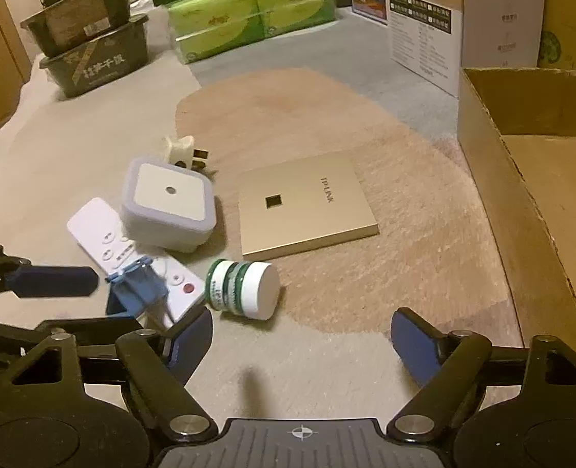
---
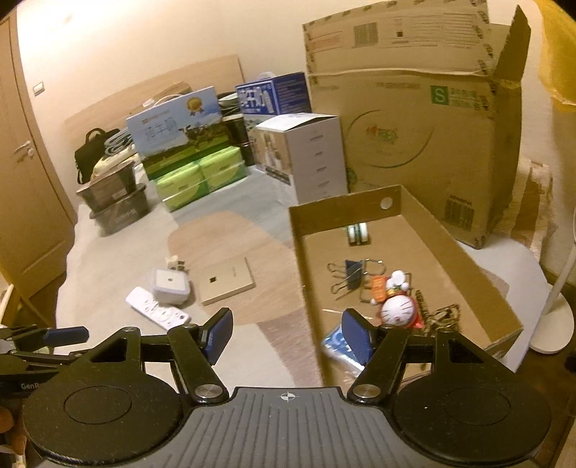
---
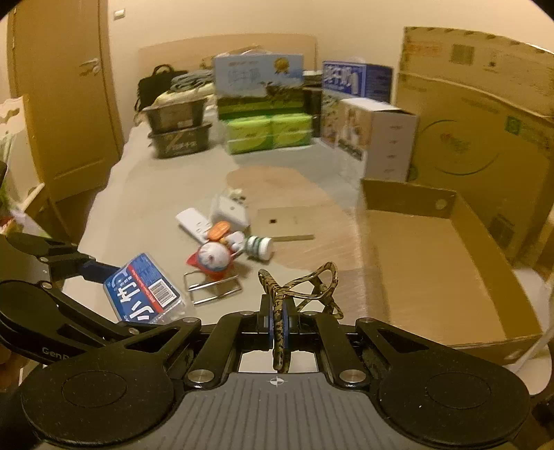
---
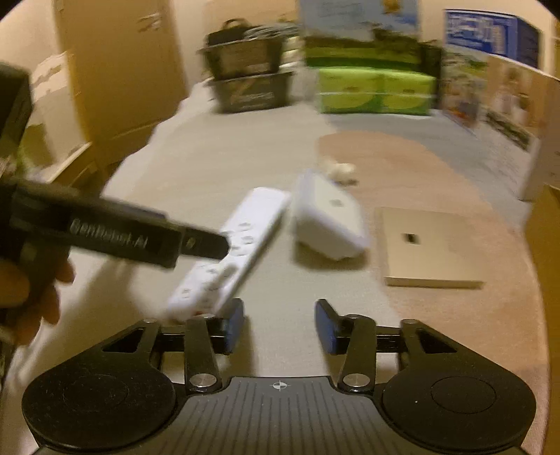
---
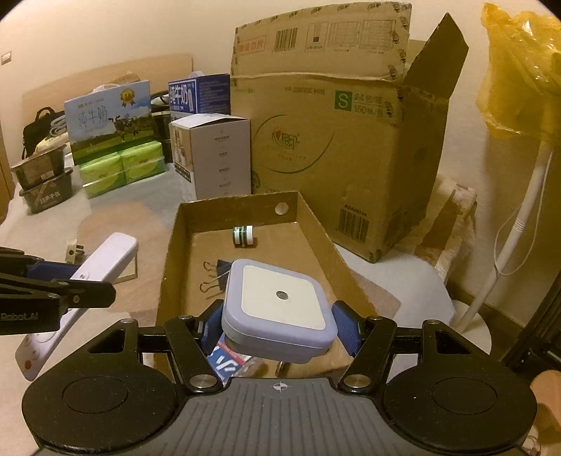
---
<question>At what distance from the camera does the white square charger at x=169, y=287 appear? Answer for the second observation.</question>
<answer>Approximately 39.0 centimeters</answer>
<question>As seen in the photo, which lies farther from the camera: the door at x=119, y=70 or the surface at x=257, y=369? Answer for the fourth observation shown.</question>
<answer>The door at x=119, y=70</answer>
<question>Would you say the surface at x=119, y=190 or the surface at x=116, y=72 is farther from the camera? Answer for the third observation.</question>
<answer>The surface at x=116, y=72</answer>
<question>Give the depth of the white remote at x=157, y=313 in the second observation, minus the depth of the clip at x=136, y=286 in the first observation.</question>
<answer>18.4 centimeters</answer>
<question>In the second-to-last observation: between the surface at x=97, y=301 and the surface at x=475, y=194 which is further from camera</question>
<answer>The surface at x=475, y=194</answer>
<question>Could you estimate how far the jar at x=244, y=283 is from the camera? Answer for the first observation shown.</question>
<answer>Approximately 19.7 centimeters</answer>
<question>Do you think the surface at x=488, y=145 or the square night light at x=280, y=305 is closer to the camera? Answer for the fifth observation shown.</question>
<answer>The square night light at x=280, y=305</answer>
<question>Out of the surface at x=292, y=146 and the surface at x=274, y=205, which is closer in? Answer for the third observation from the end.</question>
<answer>The surface at x=274, y=205</answer>
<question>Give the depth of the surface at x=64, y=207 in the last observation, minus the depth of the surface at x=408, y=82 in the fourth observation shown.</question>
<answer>14.2 centimeters</answer>
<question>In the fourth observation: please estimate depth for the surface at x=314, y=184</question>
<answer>Approximately 18.9 centimeters</answer>
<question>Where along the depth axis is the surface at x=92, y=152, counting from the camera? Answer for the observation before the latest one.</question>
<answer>Approximately 98.2 centimeters</answer>
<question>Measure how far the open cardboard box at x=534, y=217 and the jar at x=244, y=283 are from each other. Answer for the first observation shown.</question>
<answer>Approximately 14.7 centimeters</answer>
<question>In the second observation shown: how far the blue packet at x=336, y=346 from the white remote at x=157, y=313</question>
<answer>Approximately 28.5 centimeters</answer>
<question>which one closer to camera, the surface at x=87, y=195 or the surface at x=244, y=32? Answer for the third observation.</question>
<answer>The surface at x=244, y=32</answer>
